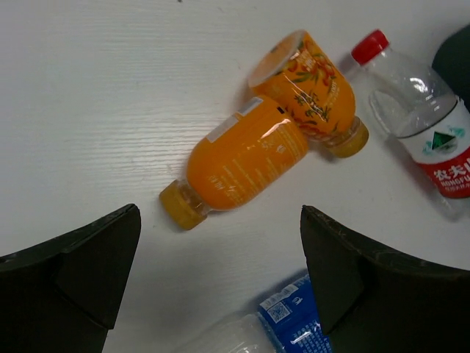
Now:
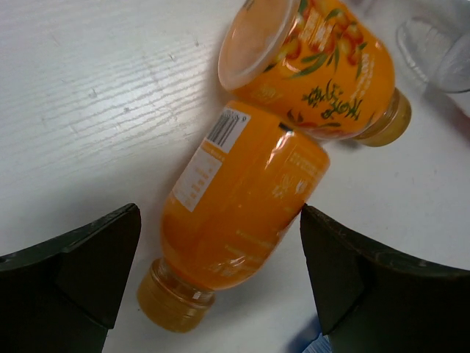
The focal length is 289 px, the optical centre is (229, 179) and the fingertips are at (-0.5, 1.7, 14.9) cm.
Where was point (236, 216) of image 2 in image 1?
[236, 149]
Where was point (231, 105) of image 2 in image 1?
[254, 96]
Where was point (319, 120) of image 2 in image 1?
[304, 117]
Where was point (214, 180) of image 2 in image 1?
[230, 129]
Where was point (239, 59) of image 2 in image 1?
[262, 72]
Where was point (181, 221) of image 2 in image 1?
[205, 148]
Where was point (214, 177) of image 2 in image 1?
[231, 127]
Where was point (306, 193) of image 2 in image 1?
[285, 158]
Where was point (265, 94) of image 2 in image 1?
[274, 90]
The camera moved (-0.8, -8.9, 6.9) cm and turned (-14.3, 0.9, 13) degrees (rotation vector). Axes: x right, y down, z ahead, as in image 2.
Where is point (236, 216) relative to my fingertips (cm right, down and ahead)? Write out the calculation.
Same point in image 1: (236, 149)
Lens distortion: small
Corrected for the turn = (236, 149) rotated by (14.3, -0.9, -13) degrees = (216, 73)
Parallax in y = 73 − 216 = -143 px
Pixels from centre = 73 − 179 = -106 px
Depth = (focal length × move down − pixels from centre × move ahead) / parallax = (289 × (-8.9) − (-106) × 6.9) / (-143) = (-2572.1 − (-731.4)) / (-143) = -1840.7 / (-143) = 12.9 cm
Right of the camera = (x − centre x) × depth / focal length = (236 − 229) × 12.9 / 289 = 0.3 cm
Down from the camera = (y − centre y) × depth / focal length = (216 − 179) × 12.9 / 289 = 1.7 cm
From the fingertips = (right, down, depth) − fingertips = (0.3, 1.7, 12.9) − (-0.5, 1.7, 14.9) = (0.8, 0.0, -2.0) cm
Is that point where the fingertips would close? maybe
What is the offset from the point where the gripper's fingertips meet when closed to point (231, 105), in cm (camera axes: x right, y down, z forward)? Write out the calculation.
Same point in image 1: (254, 96)
Lens distortion: small
Corrected for the turn = (254, 96) rotated by (14.3, -0.9, -13) degrees = (222, 7)
Parallax in y = 7 − 105 = -98 px
Pixels from centre = 7 − 179 = -172 px
Depth = (focal length × move down − pixels from centre × move ahead) / parallax = (289 × (-8.9) − (-172) × 6.9) / (-98) = (-2572.1 − (-1186.8)) / (-98) = -1385.3 / (-98) = 14.1 cm
Right of the camera = (x − centre x) × depth / focal length = (231 − 229) × 14.1 / 289 = 0.1 cm
Down from the camera = (y − centre y) × depth / focal length = (105 − 179) × 14.1 / 289 = -3.6 cm
From the fingertips = (right, down, depth) − fingertips = (0.1, -3.6, 14.1) − (-0.5, 1.7, 14.9) = (0.6, -5.3, -0.8) cm
Is that point where the fingertips would close? no
